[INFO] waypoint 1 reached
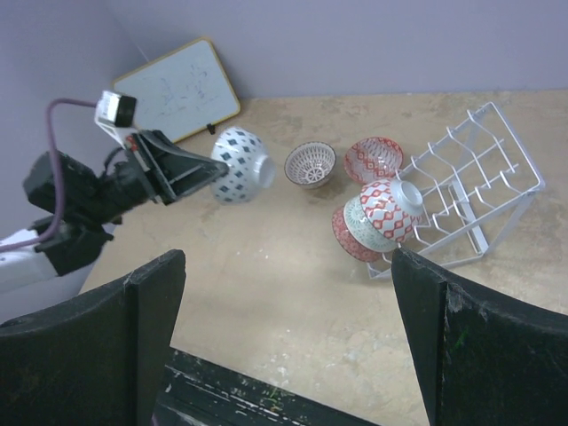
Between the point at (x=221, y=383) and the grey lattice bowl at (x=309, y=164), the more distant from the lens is the grey lattice bowl at (x=309, y=164).
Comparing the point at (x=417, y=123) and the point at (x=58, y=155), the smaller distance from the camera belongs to the point at (x=58, y=155).
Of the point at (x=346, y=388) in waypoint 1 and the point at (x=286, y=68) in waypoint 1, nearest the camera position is the point at (x=346, y=388) in waypoint 1.
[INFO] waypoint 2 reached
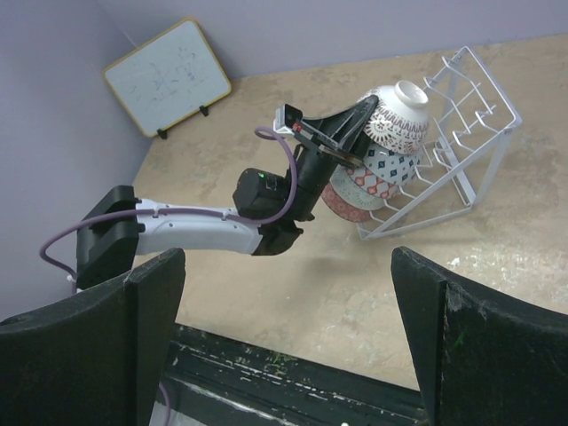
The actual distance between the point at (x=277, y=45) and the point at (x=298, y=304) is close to 659 mm.
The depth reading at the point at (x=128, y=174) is 1035 mm.
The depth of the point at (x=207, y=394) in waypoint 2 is 623 mm.
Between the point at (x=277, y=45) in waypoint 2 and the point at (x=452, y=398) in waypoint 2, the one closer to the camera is the point at (x=452, y=398) in waypoint 2.
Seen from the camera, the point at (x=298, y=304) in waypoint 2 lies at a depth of 639 mm.
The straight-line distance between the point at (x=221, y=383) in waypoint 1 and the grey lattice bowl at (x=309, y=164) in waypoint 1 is 487 mm.
